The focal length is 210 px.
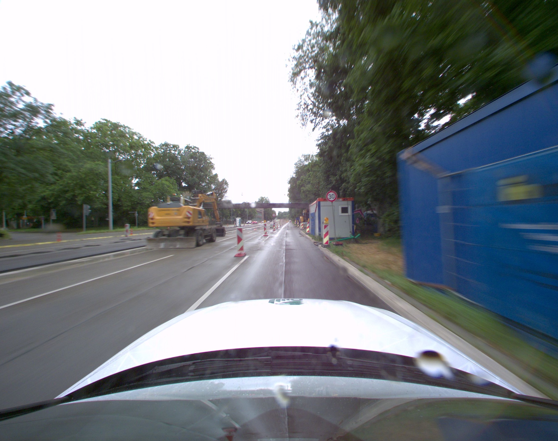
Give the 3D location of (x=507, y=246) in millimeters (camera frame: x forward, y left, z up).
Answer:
(2377, -2555, -305)

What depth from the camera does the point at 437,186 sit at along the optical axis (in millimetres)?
3456

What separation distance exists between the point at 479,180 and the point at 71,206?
54.0 m

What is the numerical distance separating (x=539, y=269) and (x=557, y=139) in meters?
1.23

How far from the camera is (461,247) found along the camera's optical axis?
120 inches

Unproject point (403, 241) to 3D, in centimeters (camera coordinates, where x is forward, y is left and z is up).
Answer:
(452, -262, -48)

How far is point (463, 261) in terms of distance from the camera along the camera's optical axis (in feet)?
10.0

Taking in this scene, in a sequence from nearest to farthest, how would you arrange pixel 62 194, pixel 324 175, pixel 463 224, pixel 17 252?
pixel 463 224 → pixel 17 252 → pixel 324 175 → pixel 62 194

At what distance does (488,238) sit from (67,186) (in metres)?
51.0

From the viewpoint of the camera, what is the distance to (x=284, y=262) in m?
7.59

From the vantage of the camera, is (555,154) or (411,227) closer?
(555,154)

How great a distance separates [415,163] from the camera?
396cm

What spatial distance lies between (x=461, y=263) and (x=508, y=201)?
113 centimetres

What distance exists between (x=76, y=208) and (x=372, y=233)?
51.8m

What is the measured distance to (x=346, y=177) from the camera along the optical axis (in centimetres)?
1400

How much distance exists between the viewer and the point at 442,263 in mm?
3427

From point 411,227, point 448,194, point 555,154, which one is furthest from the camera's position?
point 411,227

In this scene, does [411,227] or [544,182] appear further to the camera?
[411,227]

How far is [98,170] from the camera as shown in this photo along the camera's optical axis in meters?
34.6

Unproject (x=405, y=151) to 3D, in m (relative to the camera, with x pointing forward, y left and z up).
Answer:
(4.29, -2.52, 1.38)

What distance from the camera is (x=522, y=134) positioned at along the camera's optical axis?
2.22 metres

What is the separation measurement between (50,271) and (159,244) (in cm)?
502

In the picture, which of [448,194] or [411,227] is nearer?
[448,194]
